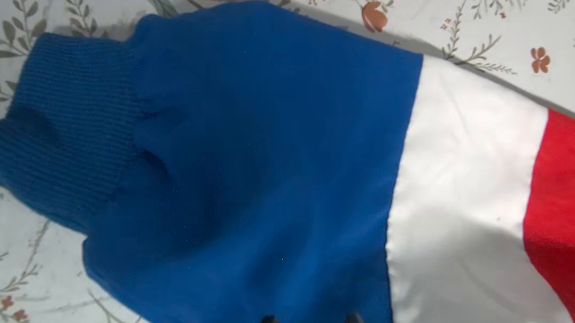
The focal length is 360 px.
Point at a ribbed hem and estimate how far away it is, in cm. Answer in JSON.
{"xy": [60, 150], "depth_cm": 13.2}
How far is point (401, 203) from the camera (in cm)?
18.2
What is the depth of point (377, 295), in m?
0.168
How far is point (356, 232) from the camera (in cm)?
17.1
